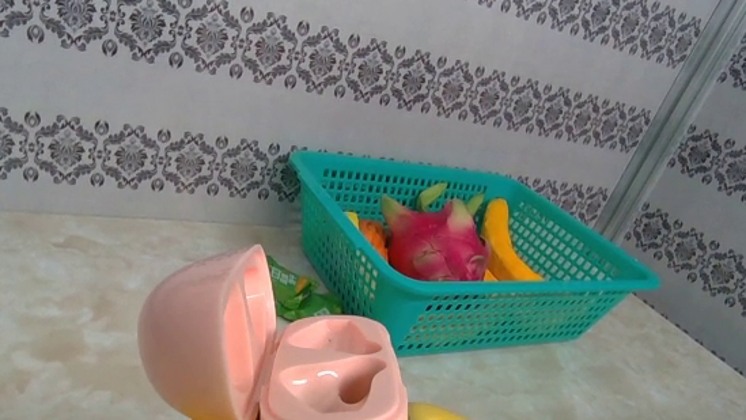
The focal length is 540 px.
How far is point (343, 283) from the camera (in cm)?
50.8
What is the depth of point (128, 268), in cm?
49.9
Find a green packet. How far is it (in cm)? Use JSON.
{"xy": [298, 298], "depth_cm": 51.0}
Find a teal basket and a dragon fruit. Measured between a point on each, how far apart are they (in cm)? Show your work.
Teal basket: pixel (428, 316), depth ~ 45.0 cm
Dragon fruit: pixel (438, 246), depth ~ 52.2 cm
Difference across the image ~ 6.1 cm
Depth difference = 52.2 - 45.0 = 7.2 cm
Distance = sqrt(difference across the image**2 + depth difference**2) = sqrt(6.1**2 + 7.2**2) = 9.4 cm
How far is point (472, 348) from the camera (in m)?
0.528
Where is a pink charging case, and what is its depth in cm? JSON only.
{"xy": [325, 389], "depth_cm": 7.8}
